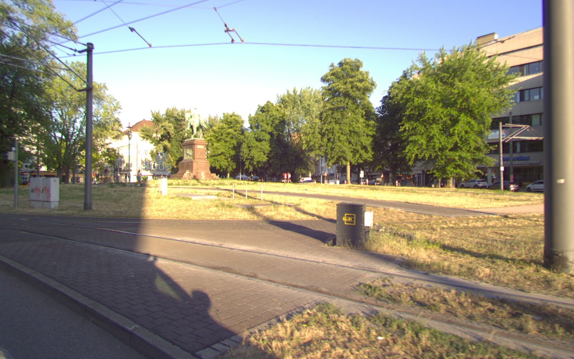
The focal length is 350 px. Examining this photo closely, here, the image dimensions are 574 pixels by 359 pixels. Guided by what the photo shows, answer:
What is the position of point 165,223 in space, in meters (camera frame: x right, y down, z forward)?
(-4.07, 1.44, 11.70)

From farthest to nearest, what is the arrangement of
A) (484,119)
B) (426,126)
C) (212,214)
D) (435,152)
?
1. (435,152)
2. (426,126)
3. (484,119)
4. (212,214)

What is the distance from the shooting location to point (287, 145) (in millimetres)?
65180

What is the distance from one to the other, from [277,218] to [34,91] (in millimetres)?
36938

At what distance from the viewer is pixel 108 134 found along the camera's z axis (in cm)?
6546

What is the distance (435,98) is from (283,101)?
41875 millimetres

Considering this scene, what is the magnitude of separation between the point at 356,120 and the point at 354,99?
102 inches

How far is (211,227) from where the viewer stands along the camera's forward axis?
10653 millimetres

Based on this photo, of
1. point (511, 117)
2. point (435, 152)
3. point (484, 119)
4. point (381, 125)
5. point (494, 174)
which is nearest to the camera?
point (484, 119)

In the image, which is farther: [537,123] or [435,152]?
[537,123]

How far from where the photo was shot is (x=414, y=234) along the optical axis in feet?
30.1

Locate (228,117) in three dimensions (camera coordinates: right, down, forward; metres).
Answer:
(-12.04, -12.30, 71.71)

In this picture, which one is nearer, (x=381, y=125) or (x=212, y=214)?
(x=212, y=214)

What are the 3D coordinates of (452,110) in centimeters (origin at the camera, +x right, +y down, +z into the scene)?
(1736, -707, 3781)

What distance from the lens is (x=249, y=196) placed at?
75.9ft

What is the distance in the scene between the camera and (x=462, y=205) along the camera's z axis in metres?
19.1

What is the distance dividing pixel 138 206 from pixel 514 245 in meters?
15.2

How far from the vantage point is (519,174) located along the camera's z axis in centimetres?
6235

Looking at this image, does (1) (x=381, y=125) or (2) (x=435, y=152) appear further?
(1) (x=381, y=125)

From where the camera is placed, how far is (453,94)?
3979cm

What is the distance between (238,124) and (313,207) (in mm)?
58159

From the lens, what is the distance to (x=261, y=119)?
64.1m

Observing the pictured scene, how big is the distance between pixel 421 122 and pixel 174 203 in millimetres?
32305
